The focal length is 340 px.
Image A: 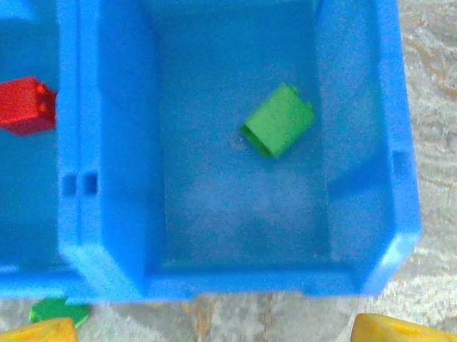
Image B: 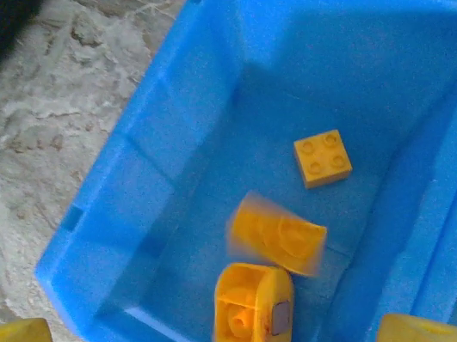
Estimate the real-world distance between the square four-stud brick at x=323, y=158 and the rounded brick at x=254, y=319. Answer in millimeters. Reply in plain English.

The direct distance between the square four-stud brick at x=323, y=158 and the rounded brick at x=254, y=319 works out to 122 mm.

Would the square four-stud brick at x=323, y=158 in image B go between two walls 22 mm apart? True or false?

False

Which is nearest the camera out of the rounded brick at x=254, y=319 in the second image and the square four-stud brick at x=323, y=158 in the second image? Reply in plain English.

Weighing the rounded brick at x=254, y=319 in the second image against the square four-stud brick at x=323, y=158 in the second image for camera distance, the nearer is the rounded brick.

